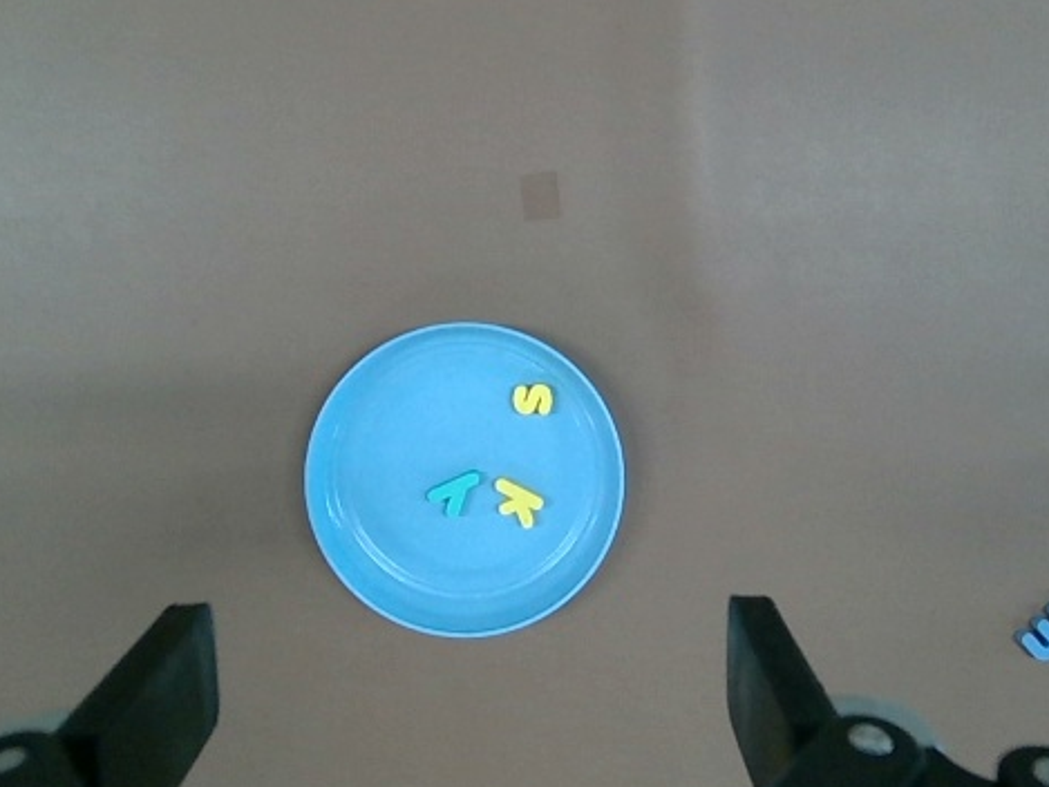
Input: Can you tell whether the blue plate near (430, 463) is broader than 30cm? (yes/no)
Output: no
